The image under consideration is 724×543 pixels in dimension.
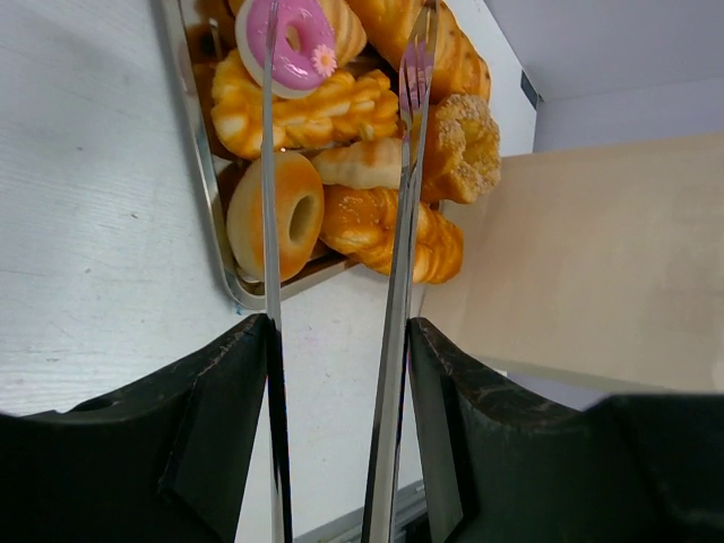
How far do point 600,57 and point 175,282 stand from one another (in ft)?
2.645

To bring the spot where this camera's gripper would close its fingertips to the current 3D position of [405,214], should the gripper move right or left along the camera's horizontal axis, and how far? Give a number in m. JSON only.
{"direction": "right", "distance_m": 0.025}

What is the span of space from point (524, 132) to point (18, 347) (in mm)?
848

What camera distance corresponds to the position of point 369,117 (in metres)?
0.418

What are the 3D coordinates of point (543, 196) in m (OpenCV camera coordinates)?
(0.211, -0.088, 0.490)

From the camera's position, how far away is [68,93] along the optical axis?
24.3 cm

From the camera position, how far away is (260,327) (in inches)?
5.35

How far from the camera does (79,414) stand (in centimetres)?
6.8

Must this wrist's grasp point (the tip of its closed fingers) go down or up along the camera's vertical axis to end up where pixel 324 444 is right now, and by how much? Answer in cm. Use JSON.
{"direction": "down", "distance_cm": 15.1}

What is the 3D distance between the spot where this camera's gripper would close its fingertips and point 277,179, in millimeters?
185

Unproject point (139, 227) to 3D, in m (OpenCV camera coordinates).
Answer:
(-0.136, -0.030, 0.281)

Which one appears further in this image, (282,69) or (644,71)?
(644,71)

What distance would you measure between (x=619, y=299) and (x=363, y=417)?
0.948ft

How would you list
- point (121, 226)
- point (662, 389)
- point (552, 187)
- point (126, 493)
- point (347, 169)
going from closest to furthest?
point (126, 493) < point (121, 226) < point (347, 169) < point (662, 389) < point (552, 187)

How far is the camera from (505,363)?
0.488 m

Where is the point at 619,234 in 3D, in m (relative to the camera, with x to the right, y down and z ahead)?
(0.265, -0.041, 0.438)

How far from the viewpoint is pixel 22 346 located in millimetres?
236

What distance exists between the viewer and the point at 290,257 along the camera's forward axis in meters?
0.330

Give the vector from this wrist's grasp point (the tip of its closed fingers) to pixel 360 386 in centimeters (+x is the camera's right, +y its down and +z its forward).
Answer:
(1.3, 10.3, 33.4)

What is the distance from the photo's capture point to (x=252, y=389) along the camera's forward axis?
0.124 metres

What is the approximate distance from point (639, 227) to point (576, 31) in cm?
44.3

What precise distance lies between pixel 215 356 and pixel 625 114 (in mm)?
980

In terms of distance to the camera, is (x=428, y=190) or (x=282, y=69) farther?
(x=428, y=190)

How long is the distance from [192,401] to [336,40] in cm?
33.5

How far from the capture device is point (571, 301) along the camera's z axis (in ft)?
1.491

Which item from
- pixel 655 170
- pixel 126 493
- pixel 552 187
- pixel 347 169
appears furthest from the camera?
pixel 552 187
